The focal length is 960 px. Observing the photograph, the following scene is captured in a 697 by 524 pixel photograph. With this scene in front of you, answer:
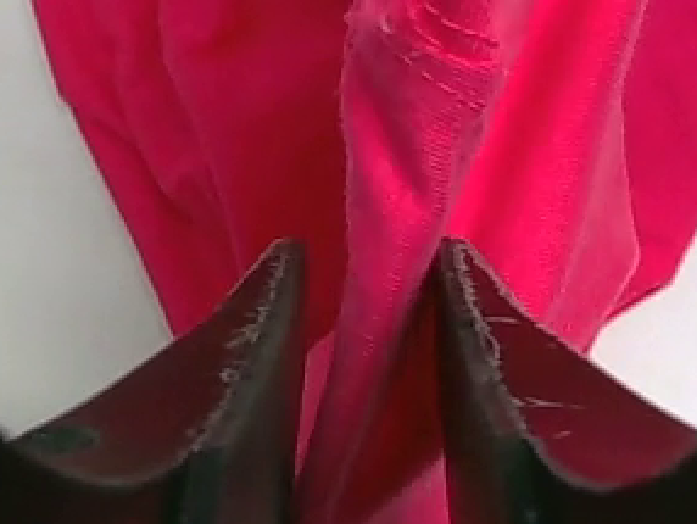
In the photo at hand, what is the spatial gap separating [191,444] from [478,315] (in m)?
0.044

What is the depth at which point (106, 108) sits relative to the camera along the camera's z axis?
29.5 cm

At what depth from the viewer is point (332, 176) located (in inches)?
10.94

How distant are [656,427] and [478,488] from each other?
2.3 centimetres

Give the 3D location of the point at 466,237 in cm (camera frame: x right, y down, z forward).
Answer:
(1.8, -0.4, 14.1)

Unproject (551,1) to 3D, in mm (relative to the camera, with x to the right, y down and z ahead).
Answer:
(29, -37, 133)

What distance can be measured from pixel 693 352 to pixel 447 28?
0.704 ft

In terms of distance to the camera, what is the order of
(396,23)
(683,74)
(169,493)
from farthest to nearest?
(683,74)
(396,23)
(169,493)

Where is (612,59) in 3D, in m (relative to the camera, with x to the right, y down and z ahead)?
(0.039, -0.030, 0.138)

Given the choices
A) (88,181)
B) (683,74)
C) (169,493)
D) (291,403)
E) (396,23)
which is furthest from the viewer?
(88,181)

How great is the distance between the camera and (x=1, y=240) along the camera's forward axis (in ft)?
1.012

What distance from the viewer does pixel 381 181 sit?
0.374 ft

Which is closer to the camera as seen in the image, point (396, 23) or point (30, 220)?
point (396, 23)

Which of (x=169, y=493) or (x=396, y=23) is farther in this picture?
(x=396, y=23)

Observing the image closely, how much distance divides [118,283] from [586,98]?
201 mm

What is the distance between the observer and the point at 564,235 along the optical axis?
15.3cm

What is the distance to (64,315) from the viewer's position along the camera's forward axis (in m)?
0.307

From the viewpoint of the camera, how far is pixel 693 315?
29.0 centimetres

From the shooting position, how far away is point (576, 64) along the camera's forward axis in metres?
0.136

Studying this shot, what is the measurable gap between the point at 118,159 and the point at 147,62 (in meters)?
0.032

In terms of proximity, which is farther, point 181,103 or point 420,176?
point 181,103

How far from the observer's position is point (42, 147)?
1.006 feet

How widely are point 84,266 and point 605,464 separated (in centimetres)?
25.9
